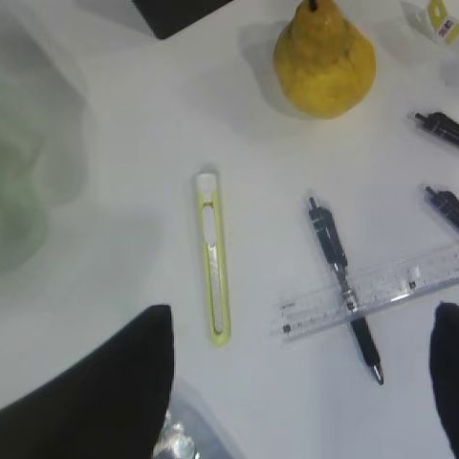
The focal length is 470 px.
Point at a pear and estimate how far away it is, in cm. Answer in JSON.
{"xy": [324, 59], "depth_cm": 29.9}
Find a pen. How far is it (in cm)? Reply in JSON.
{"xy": [445, 201], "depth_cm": 35.6}
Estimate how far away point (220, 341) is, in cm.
35.4
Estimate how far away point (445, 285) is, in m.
0.361
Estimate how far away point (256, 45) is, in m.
0.367
